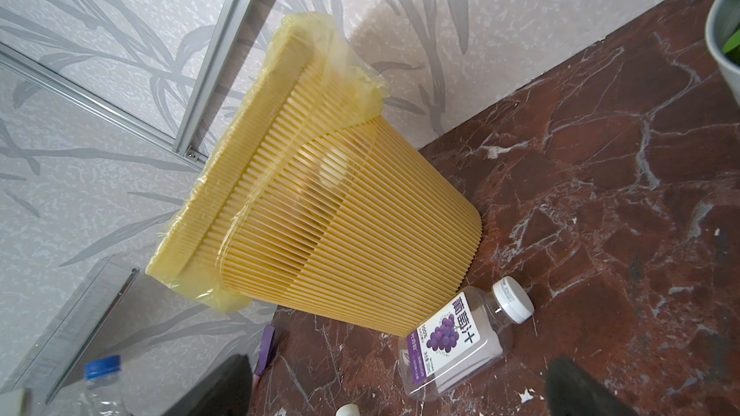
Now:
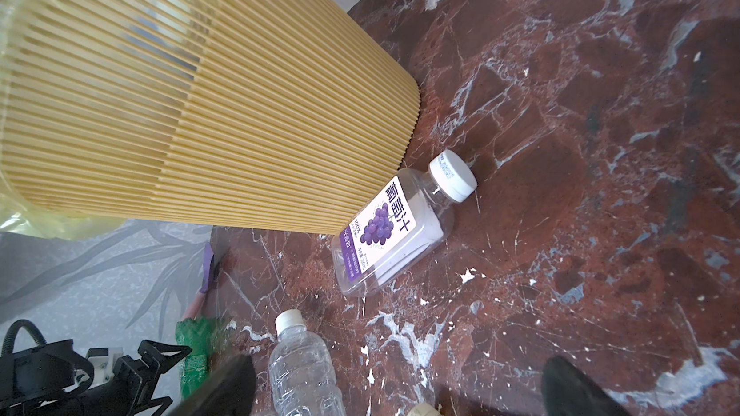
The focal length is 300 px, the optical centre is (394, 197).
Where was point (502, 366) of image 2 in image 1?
out of view
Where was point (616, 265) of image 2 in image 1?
[668, 405]
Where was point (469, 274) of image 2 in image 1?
[528, 394]
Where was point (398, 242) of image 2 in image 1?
[462, 353]
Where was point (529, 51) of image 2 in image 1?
[576, 204]
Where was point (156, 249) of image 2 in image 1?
[225, 324]
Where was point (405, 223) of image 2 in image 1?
[470, 336]
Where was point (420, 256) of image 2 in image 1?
[480, 369]
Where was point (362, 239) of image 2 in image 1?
[428, 344]
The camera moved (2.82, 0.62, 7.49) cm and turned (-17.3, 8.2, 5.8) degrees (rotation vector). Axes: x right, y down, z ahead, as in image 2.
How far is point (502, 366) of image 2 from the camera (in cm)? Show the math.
Match in image 1: out of view, so can't triangulate
Estimated depth ≈ 21.5 cm
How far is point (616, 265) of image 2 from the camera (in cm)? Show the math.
Match in image 1: (668, 405)
Lens distortion: small, but non-square pixels can throw off triangulation
Estimated depth ≈ 18.2 cm
